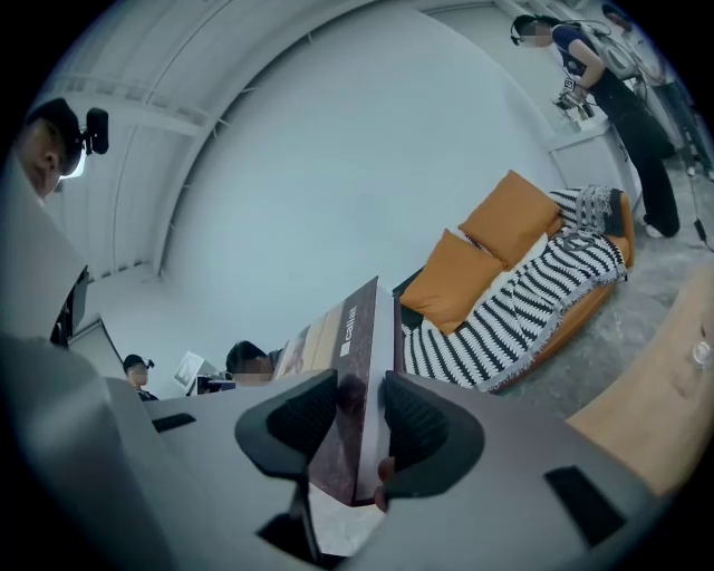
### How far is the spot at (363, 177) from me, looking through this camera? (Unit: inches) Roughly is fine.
About 37 inches.

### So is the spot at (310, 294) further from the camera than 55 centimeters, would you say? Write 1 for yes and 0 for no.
1

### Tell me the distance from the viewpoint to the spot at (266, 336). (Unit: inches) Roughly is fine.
About 59 inches.

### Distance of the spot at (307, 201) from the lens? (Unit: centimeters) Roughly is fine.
About 105 centimeters.

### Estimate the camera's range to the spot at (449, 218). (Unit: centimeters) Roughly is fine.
About 93 centimeters.

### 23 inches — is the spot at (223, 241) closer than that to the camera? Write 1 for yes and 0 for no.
0

